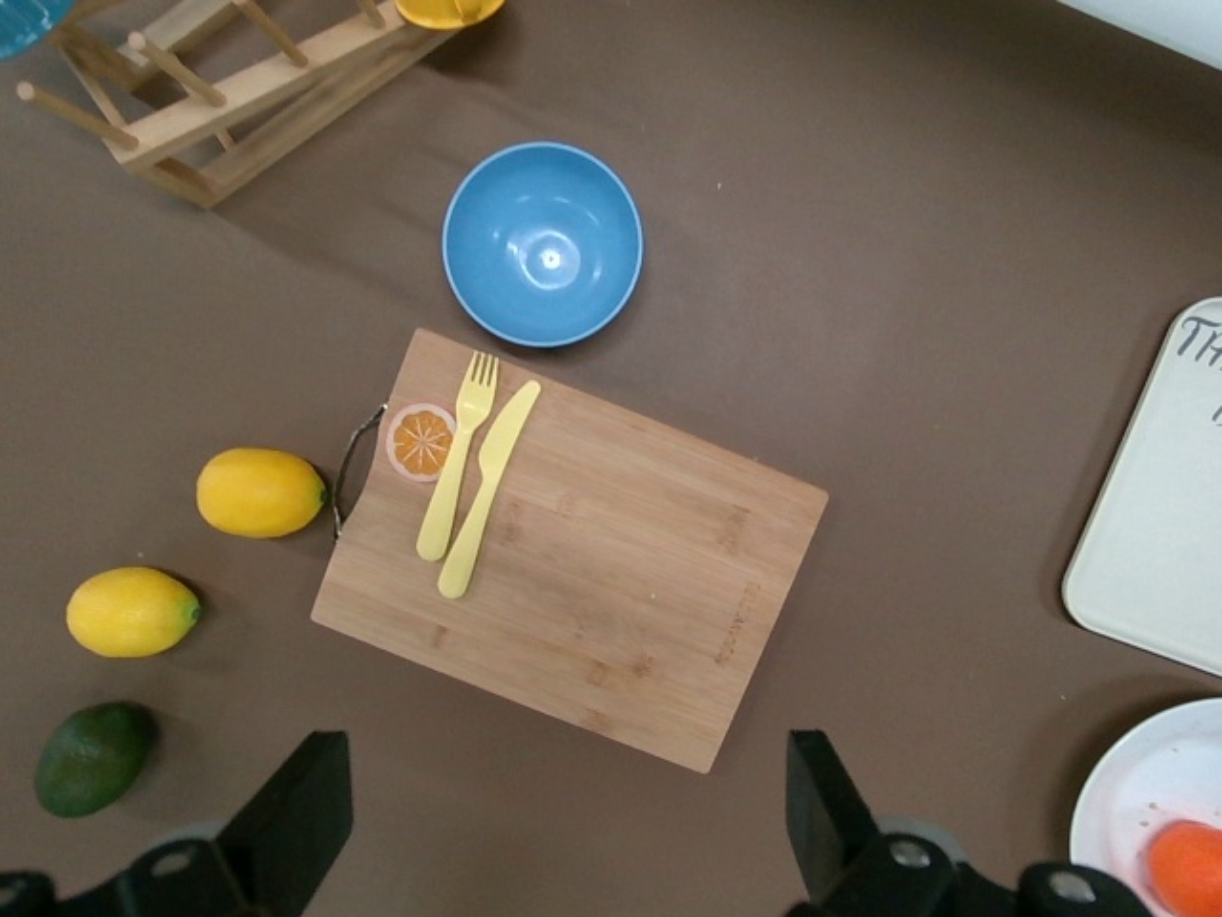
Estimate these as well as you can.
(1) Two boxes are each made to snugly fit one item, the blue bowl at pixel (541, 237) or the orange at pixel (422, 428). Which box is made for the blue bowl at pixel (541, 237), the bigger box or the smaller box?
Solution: the bigger box
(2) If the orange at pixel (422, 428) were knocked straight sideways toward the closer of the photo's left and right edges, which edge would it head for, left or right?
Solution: left
